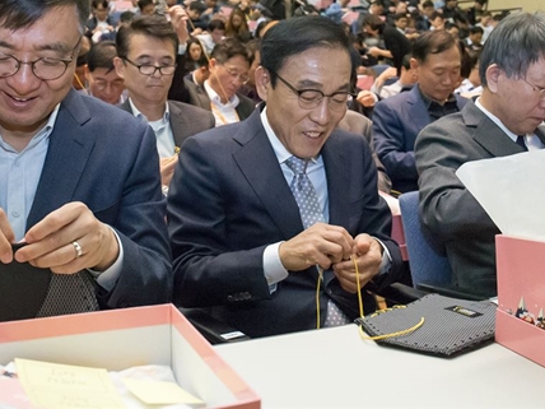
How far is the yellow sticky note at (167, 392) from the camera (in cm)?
81.9
